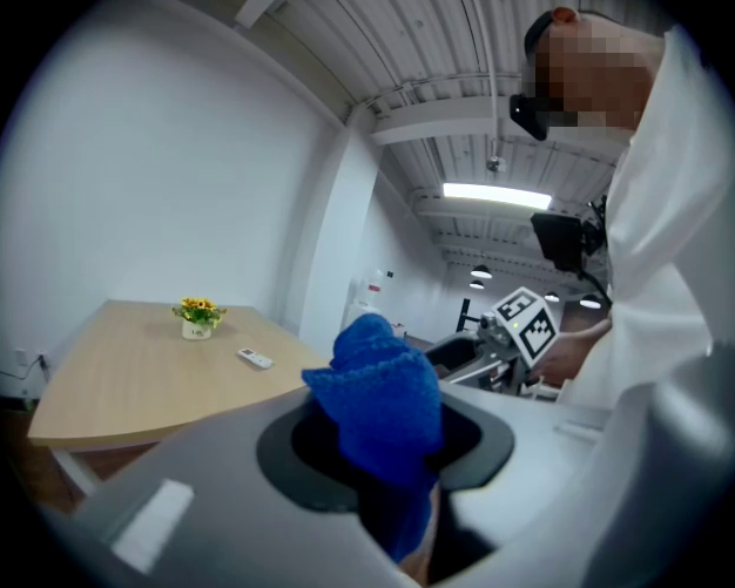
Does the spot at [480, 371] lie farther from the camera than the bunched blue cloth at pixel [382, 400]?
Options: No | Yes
Yes
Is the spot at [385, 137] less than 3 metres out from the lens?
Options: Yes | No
Yes
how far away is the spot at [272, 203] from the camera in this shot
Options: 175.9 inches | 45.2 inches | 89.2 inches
45.2 inches
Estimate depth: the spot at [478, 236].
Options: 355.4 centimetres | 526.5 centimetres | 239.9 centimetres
355.4 centimetres
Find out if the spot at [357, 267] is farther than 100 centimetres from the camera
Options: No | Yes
Yes
